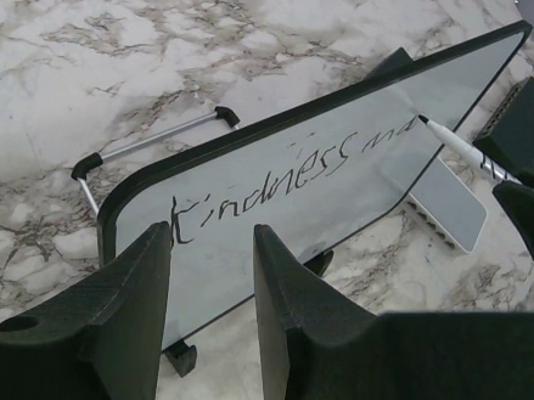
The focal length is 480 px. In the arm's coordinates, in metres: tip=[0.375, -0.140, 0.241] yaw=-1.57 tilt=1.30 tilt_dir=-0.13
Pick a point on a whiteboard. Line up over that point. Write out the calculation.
Whiteboard: at (316, 172)
Going straight down, the gripper lands at: (92, 312)
Gap right in the image: about 0.086 m
Gap up in the image: about 0.061 m
Image right, in the arm's axes = (cos(yaw), sin(yaw)) = (cos(-1.57), sin(-1.57)) = (0.001, -1.000)
Image up, in the arm's axes = (-sin(yaw), cos(yaw)) = (1.000, 0.001)
Move = gap right * image right + gap up * image up = 0.086 * (0.001, -1.000) + 0.061 * (1.000, 0.001) = (0.061, -0.086) m
Target = tip + move = (0.375, -0.140) + (0.061, -0.086) = (0.436, -0.226) m
Length of the move = sqrt(0.061^2 + (-0.086)^2) = 0.105 m
Lined up before the move (within 0.02 m)? 0.105 >= 0.02, so no
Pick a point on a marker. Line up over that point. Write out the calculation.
Marker: at (470, 153)
Going straight down, the gripper lands at: (92, 312)
Gap right in the image: about 0.178 m
Gap up in the image: about 0.079 m
Image right, in the arm's axes = (cos(yaw), sin(yaw)) = (cos(-1.57), sin(-1.57)) = (0.001, -1.000)
Image up, in the arm's axes = (-sin(yaw), cos(yaw)) = (1.000, 0.001)
Move = gap right * image right + gap up * image up = 0.178 * (0.001, -1.000) + 0.079 * (1.000, 0.001) = (0.079, -0.178) m
Target = tip + move = (0.375, -0.140) + (0.079, -0.178) = (0.454, -0.318) m
Length of the move = sqrt(0.079^2 + (-0.178)^2) = 0.195 m
Lined up before the move (within 0.02 m)? 0.195 >= 0.02, so no
